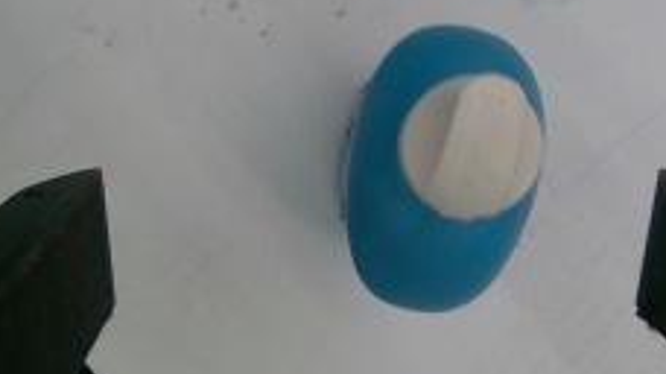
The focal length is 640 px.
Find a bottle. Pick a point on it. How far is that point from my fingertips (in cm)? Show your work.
Where the fingertips would meet: at (364, 200), depth ≈ 11.2 cm
Bottle: at (436, 208), depth ≈ 15.1 cm
Forward = object depth − fingertip depth = 15.1 − 11.2 = 3.9 cm
Right of the fingertips ≈ 2.0 cm
Down from the fingertips ≈ 0.4 cm
Distance = √(forward² + right² + down²) = √(3.9² + 2.0² + 0.4²) = 4.4 cm
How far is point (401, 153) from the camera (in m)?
0.150
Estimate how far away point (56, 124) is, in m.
0.342
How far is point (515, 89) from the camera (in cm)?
13.9
